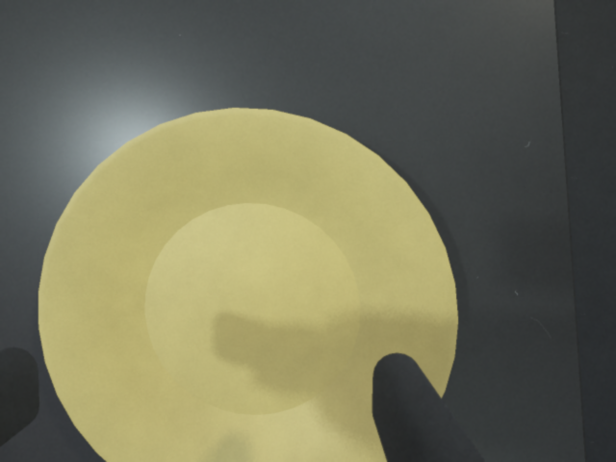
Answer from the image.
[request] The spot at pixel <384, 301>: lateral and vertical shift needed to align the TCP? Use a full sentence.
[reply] In the wrist camera view, aligning the jaws with the spot at pixel <384, 301> takes a move of 0.065 m to the right and 0.007 m up.
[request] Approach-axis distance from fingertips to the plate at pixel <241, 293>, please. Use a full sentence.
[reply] The approach depth from the fingertips to the plate is about 0.078 m.
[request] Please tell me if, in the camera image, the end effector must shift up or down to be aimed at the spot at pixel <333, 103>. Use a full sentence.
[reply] In the camera picture, the jaws need to travel toward the spot at pixel <333, 103> by going up.
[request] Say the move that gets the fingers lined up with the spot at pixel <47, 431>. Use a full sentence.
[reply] In its own frame, the gripper should go toward the spot at pixel <47, 431> by 0.106 m to the left and 0.066 m down.
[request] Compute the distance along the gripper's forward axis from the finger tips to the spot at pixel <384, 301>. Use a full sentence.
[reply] In the gripper's forward direction, the gap from the tips to the spot at pixel <384, 301> measures 0.070 m.
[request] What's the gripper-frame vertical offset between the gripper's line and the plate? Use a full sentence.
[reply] In the eye-in-hand camera, the up/down gap between the gripper's aim and the plate is 0.010 m up.
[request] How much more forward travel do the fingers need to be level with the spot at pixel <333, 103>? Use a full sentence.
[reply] The approach depth from the fingertips to the spot at pixel <333, 103> is about 0.078 m.
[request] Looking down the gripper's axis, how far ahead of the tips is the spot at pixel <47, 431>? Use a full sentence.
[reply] The gripper's remaining advance to be level with the spot at pixel <47, 431> is 0.089 m.
